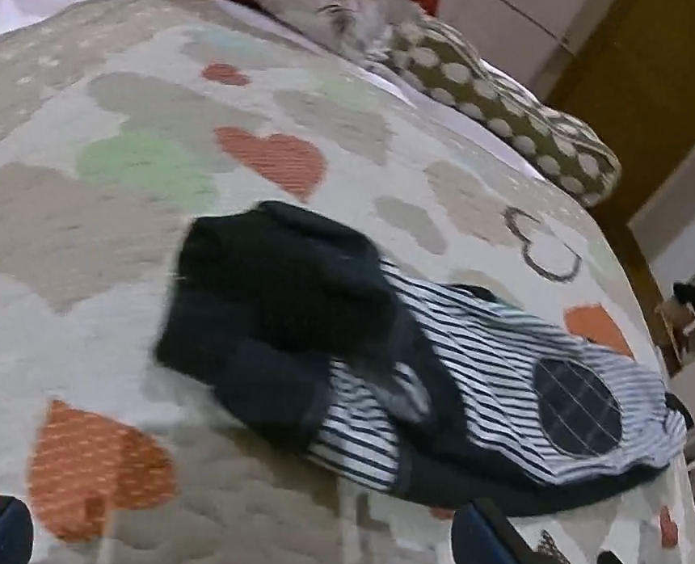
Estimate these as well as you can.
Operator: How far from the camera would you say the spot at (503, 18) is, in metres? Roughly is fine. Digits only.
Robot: 1.84
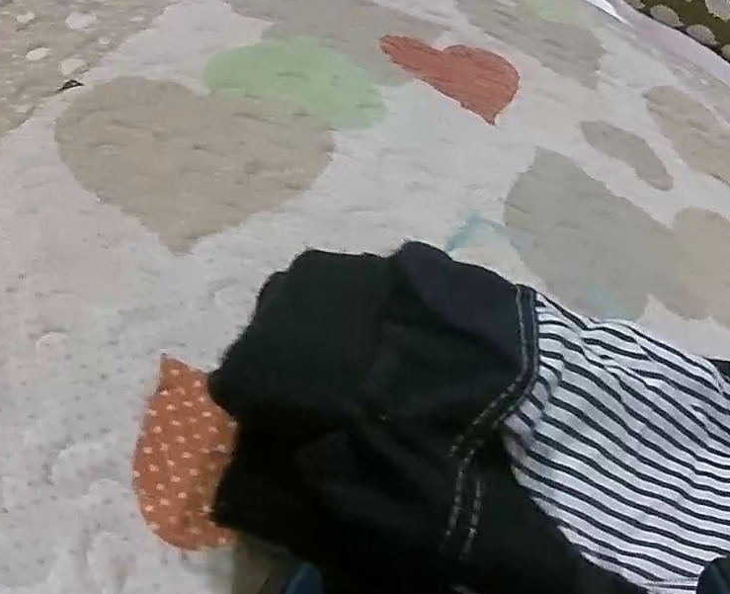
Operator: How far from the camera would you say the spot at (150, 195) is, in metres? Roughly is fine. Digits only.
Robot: 0.22
